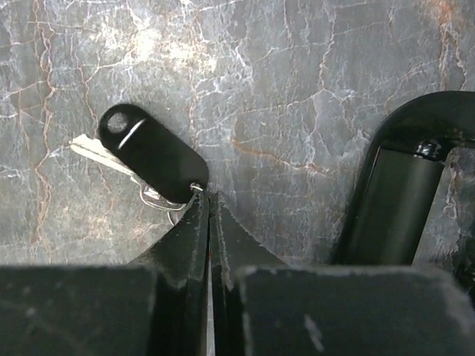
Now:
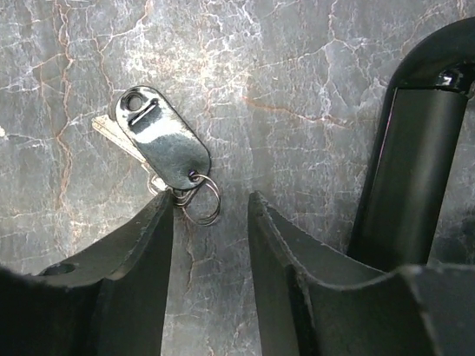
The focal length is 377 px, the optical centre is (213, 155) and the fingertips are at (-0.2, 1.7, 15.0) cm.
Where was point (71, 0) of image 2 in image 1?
[55, 24]
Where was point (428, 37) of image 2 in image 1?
[413, 100]
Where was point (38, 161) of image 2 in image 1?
[14, 193]
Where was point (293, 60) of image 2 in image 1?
[282, 106]
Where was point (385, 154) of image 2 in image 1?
[364, 209]
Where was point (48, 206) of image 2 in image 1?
[23, 239]
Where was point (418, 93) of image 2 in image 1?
[400, 155]
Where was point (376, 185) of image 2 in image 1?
[353, 238]
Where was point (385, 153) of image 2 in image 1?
[364, 209]
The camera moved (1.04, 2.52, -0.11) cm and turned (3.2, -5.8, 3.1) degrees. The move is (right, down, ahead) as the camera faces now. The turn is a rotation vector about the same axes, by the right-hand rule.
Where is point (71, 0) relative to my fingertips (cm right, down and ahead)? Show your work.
Match in image 1: (55, 24)
Lens distortion: small
Without the rotation = (55, 24) rotated by (-3.2, 5.8, -3.1) degrees = (95, 59)
Disparity in y = 59 - 0 = 59 px
Pixels from centre = 59 - 155 = -96 px
Depth = (focal length * move down - pixels from centre * move ahead) / disparity = (377 * 2.52 - (-96) * (-0.11)) / 59 = (950.04 - 10.56) / 59 = 939.48 / 59 = 15.9 cm
Right of the camera = (x - centre x) * depth / focal length = (71 - 213) * 15.9 / 377 = -6.0 cm
Down from the camera = (y - centre y) * depth / focal length = (0 - 155) * 15.9 / 377 = -6.5 cm
From the fingertips = (right, down, depth) - fingertips = (-6.0, -6.5, 15.9) - (-0.2, 1.7, 15.0) = (-5.8, -8.2, 0.9) cm
Is that point where the fingertips would close? no
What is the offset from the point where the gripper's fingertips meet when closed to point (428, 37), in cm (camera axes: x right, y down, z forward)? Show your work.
Match in image 1: (413, 100)
Lens distortion: small
Without the rotation = (413, 100) rotated by (-3.2, 5.8, -3.1) degrees = (460, 106)
Disparity in y = 106 - 37 = 69 px
Pixels from centre = 106 - 155 = -49 px
Depth = (focal length * move down - pixels from centre * move ahead) / disparity = (377 * 2.52 - (-49) * (-0.11)) / 69 = (950.04 - 5.39) / 69 = 944.65 / 69 = 13.7 cm
Right of the camera = (x - centre x) * depth / focal length = (428 - 213) * 13.7 / 377 = 7.8 cm
Down from the camera = (y - centre y) * depth / focal length = (37 - 155) * 13.7 / 377 = -4.3 cm
From the fingertips = (right, down, depth) - fingertips = (7.8, -4.3, 13.7) - (-0.2, 1.7, 15.0) = (8.0, -6.0, -1.3) cm
Is that point where the fingertips would close? no
